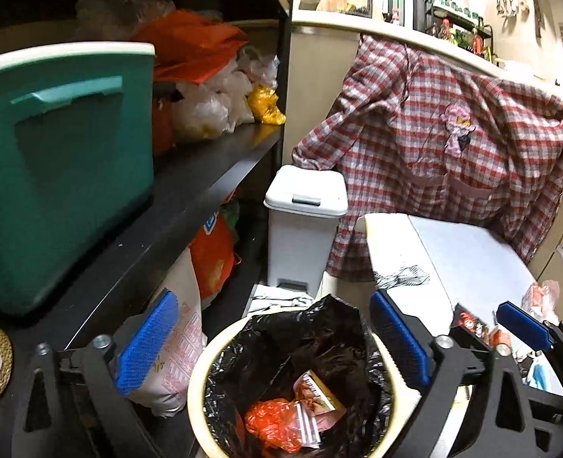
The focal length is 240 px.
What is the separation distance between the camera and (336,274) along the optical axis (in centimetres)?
80.7

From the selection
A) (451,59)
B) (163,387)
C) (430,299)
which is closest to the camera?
(163,387)

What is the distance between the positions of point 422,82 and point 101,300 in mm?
819

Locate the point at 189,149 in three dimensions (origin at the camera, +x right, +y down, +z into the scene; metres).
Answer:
(-0.163, -0.141, 0.392)

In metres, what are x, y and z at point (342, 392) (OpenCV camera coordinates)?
(0.109, 0.289, 0.351)

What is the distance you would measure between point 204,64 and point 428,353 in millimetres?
400

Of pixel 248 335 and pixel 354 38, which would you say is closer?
pixel 248 335

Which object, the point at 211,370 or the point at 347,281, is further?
the point at 347,281

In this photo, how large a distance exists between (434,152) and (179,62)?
2.306 ft

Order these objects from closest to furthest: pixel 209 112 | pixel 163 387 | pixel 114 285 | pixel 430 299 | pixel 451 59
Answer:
pixel 114 285 → pixel 163 387 → pixel 430 299 → pixel 209 112 → pixel 451 59

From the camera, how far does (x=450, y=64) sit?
0.47m

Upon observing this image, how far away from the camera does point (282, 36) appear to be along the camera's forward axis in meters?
0.51

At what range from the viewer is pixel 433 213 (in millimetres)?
679

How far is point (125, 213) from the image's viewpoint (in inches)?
7.51

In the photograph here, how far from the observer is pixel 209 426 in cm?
20.1

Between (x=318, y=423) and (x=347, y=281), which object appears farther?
(x=347, y=281)

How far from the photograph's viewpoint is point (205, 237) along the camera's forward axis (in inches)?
17.42

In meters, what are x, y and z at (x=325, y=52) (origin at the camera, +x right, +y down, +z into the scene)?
(0.127, -0.495, 0.547)

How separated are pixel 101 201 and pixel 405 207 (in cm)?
80.4

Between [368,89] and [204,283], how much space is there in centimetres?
62.4

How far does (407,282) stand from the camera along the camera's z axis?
38.0 cm

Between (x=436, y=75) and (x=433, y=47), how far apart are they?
0.296 ft

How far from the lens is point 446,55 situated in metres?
0.46
